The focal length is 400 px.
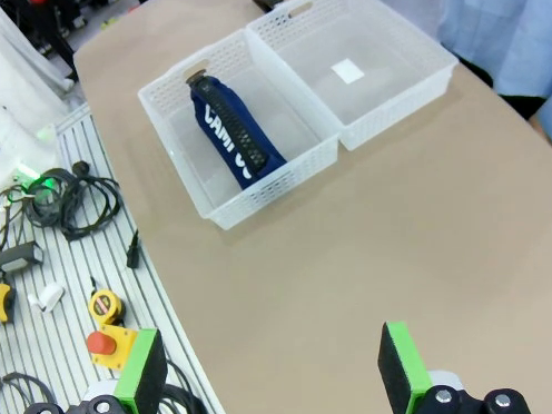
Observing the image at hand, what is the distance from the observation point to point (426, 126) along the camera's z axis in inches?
22.52

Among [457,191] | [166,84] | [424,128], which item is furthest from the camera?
[166,84]

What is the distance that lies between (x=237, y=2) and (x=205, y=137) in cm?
36.8

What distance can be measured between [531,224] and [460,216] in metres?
0.105

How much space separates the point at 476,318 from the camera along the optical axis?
44.2 centimetres

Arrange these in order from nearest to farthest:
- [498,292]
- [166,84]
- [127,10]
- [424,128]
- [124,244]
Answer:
[498,292]
[424,128]
[166,84]
[124,244]
[127,10]

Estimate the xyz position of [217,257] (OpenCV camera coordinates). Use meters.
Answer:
(-0.081, 0.070, 0.556)

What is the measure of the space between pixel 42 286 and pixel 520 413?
900 mm

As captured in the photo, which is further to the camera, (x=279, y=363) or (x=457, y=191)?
(x=457, y=191)

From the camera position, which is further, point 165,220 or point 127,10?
point 127,10

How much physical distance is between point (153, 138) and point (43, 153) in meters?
0.407

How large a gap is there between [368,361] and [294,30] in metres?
0.566

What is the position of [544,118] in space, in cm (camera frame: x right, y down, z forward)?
(43.5, -14.6, 54.3)

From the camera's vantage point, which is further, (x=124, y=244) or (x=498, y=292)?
(x=124, y=244)

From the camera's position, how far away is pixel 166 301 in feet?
2.294

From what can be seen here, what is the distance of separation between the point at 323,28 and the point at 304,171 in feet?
1.102

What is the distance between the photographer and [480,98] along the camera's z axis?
1.877ft

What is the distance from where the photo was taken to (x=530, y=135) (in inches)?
20.71

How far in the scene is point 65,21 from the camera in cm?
252.6

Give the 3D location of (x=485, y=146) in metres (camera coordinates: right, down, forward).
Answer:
(0.308, -0.091, 0.537)

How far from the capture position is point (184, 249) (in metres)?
0.574

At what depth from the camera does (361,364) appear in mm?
452

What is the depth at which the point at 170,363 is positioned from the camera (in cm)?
64.4
